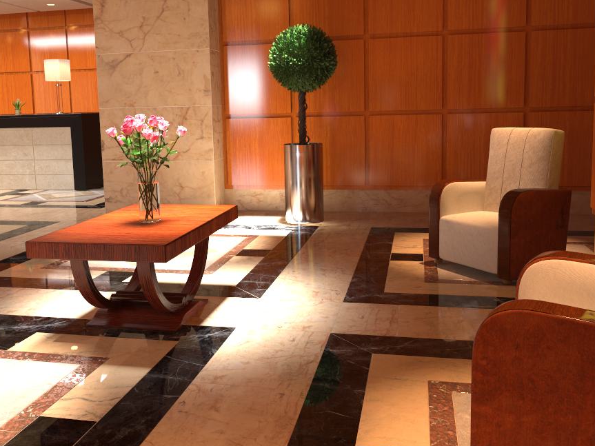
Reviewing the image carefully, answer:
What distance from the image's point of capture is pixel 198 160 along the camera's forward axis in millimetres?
6600

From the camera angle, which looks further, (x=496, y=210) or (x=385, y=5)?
(x=385, y=5)

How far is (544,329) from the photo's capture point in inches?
64.2

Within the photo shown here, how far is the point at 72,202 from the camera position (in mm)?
7880

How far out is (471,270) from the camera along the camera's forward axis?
428 centimetres

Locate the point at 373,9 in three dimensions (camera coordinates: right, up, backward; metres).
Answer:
(0.79, 2.22, -6.27)

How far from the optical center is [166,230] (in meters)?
3.12

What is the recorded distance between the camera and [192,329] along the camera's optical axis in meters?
3.24

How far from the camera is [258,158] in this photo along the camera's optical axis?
22.3 feet

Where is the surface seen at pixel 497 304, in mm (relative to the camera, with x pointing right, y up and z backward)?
(1140, -461, -3560)

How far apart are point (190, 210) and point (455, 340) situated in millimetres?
1704

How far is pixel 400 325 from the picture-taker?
3.25m

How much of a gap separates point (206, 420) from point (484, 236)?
2.38 meters

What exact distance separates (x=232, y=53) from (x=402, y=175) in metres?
2.30

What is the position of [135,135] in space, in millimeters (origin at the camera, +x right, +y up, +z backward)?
(-887, 479, -3296)

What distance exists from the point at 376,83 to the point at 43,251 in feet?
14.3

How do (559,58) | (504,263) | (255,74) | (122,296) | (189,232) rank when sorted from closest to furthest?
1. (189,232)
2. (122,296)
3. (504,263)
4. (559,58)
5. (255,74)

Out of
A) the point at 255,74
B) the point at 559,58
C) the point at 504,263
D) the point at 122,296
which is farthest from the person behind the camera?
the point at 255,74

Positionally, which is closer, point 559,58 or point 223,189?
point 559,58

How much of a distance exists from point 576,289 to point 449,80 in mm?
4486

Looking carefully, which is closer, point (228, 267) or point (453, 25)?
point (228, 267)

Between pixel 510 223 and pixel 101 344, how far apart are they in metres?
2.48

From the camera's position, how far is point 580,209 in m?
6.30
